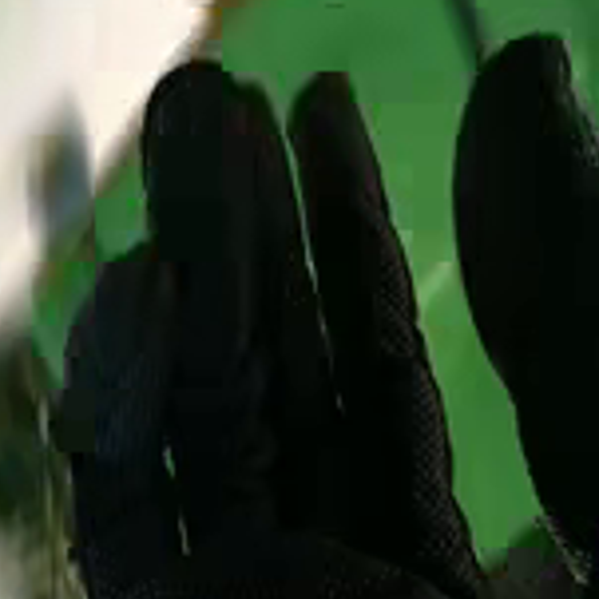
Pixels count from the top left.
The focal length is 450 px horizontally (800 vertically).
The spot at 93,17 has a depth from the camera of 25 cm.
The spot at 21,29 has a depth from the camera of 21 cm.
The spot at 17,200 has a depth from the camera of 31 cm.
